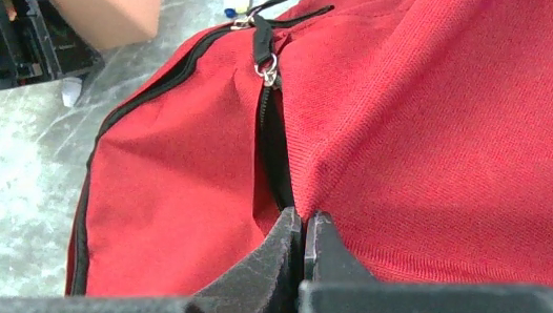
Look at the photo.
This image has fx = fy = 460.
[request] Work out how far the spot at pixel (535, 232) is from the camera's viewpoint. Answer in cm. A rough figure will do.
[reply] 20
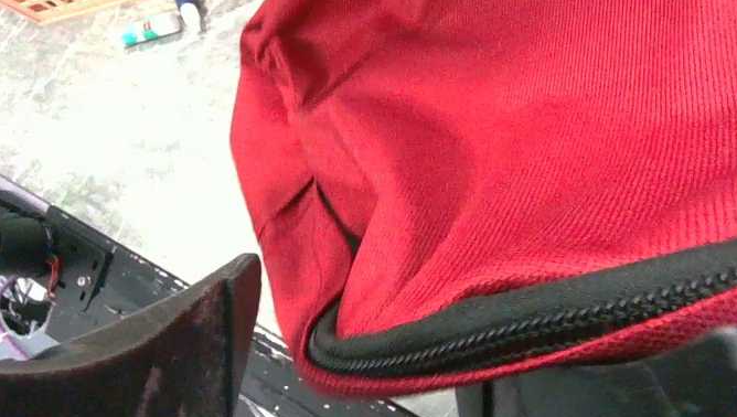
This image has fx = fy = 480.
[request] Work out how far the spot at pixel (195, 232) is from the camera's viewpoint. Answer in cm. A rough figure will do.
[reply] 48
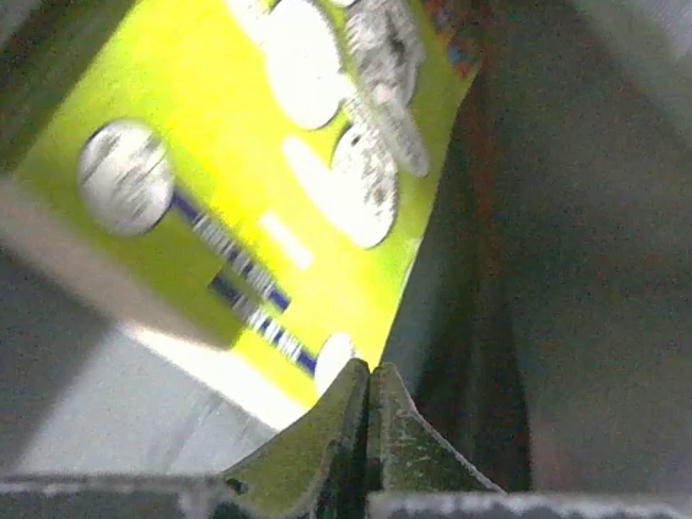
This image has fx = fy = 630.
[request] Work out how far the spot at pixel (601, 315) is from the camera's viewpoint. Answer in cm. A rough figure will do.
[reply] 21
